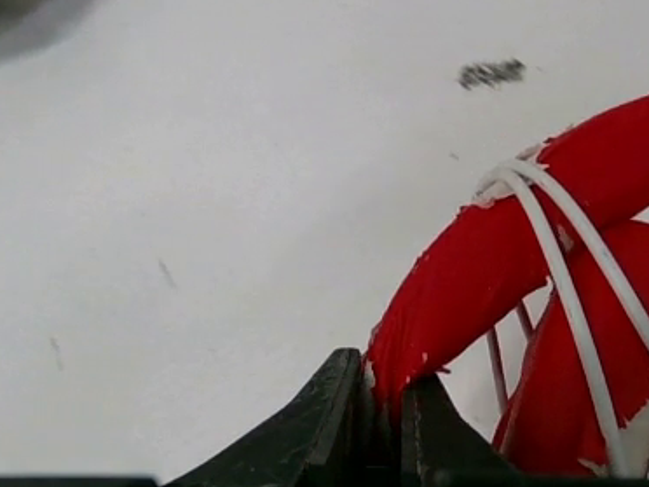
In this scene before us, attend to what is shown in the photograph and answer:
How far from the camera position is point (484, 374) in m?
0.270

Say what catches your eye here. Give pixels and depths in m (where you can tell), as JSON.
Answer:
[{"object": "white cable", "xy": [639, 316]}, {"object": "red headband", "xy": [637, 177], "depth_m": 0.129}]

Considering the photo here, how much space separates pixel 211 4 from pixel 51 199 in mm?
127

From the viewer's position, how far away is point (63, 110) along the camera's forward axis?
1.227ft

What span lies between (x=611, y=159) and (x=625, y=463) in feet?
0.192

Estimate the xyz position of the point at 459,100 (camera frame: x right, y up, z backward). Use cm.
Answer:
(6.1, 6.4, -30.9)

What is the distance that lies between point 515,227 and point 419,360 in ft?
0.101

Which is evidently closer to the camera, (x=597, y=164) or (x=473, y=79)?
(x=597, y=164)

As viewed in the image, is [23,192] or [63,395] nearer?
[63,395]

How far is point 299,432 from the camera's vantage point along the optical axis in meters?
0.095

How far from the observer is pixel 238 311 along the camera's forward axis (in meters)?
0.311

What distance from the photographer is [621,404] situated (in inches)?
4.25

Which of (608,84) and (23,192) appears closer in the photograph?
(608,84)

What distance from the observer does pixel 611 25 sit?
29.7 cm

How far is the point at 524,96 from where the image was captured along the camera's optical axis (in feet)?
0.983

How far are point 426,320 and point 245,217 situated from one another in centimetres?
20.6

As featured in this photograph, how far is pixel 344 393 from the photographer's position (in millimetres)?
113

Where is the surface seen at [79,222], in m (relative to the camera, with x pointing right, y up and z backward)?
(-0.118, 0.009, -0.351)
